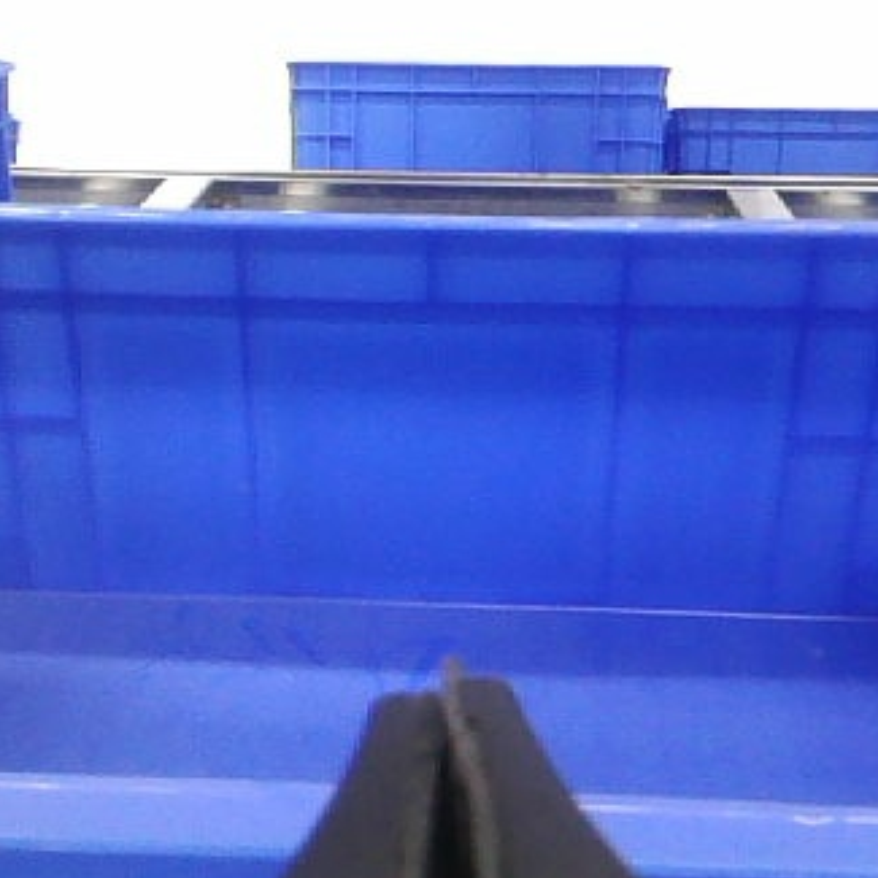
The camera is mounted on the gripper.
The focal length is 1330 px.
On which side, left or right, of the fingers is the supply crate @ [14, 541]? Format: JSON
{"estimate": "left"}
